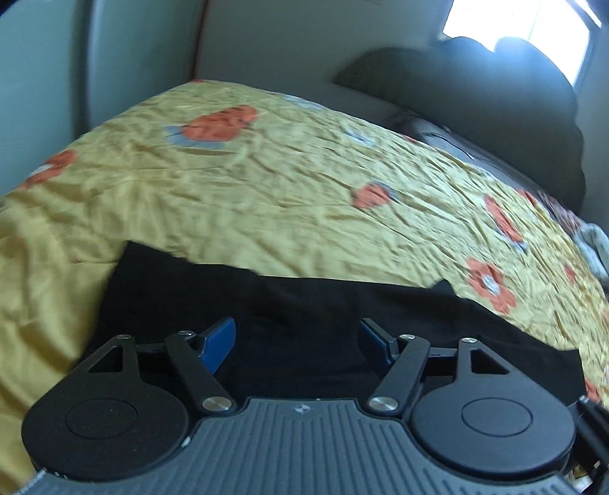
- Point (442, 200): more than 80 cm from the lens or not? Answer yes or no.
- no
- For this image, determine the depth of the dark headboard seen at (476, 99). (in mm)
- 1123 mm
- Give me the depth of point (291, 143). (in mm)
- 425 mm
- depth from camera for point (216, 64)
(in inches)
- 47.0 in
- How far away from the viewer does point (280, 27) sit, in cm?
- 105.0 cm
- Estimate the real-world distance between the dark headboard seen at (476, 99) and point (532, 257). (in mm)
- 1188 mm
